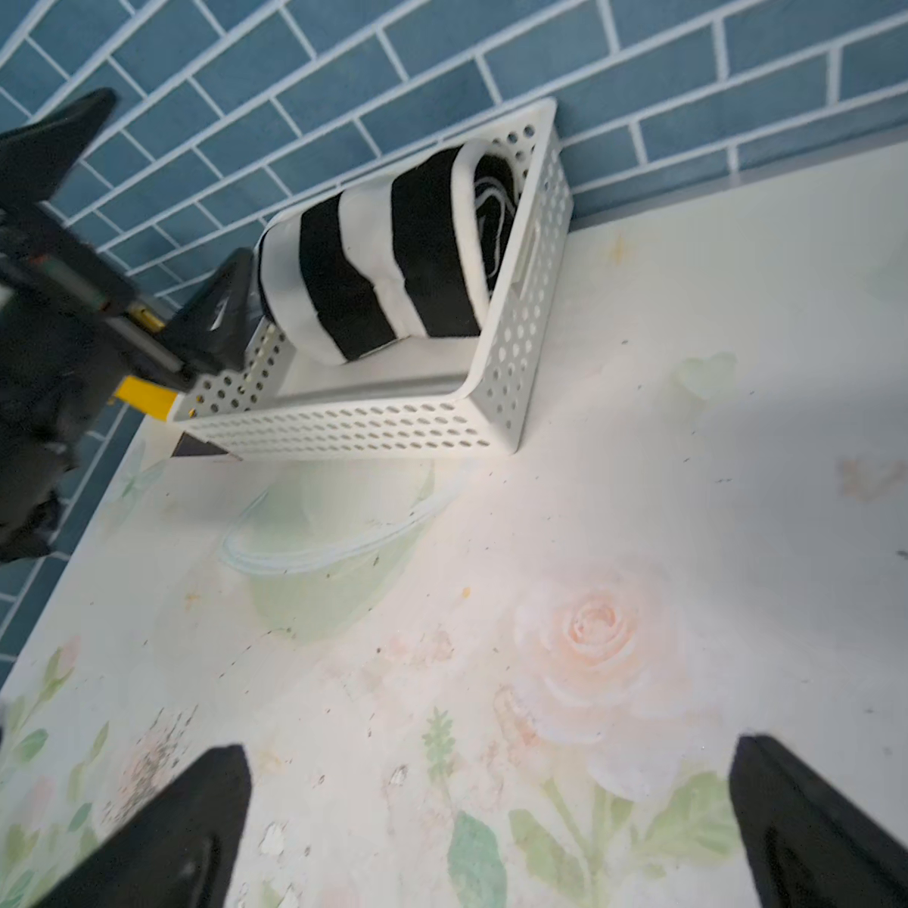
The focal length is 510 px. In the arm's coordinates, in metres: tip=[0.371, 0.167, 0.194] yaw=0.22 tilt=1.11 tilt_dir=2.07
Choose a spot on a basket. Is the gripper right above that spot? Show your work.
Basket: pixel (371, 428)
Where the gripper would land: (673, 796)
Offset right in the picture ≈ -0.167 m
Offset up in the picture ≈ 0.220 m
Picture right, in the arm's axes = (cos(yaw), sin(yaw)) = (cos(0.22), sin(0.22)) = (0.976, 0.218)
Picture up, in the arm's axes = (-sin(yaw), cos(yaw)) = (-0.218, 0.976)
Move = offset right * picture right + offset up * picture up = -0.167 * (0.976, 0.218) + 0.220 * (-0.218, 0.976) = (-0.211, 0.178) m
New position = tip + move = (0.371, 0.167) + (-0.211, 0.178) = (0.160, 0.345) m
Length of the move = sqrt((-0.211)^2 + 0.178^2) = 0.276 m
Lined up (within 0.02 m)? 0.276 >= 0.02, so no
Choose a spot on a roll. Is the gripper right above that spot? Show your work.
Roll: pixel (371, 259)
Where the gripper would land: (673, 796)
Offset right in the picture ≈ -0.148 m
Offset up in the picture ≈ 0.341 m
Picture right, in the arm's axes = (cos(yaw), sin(yaw)) = (cos(0.22), sin(0.22)) = (0.976, 0.218)
Picture up, in the arm's axes = (-sin(yaw), cos(yaw)) = (-0.218, 0.976)
Move = offset right * picture right + offset up * picture up = -0.148 * (0.976, 0.218) + 0.341 * (-0.218, 0.976) = (-0.219, 0.301) m
New position = tip + move = (0.371, 0.167) + (-0.219, 0.301) = (0.152, 0.468) m
Length of the move = sqrt((-0.219)^2 + 0.301^2) = 0.372 m
Lined up (within 0.02 m)? 0.372 >= 0.02, so no
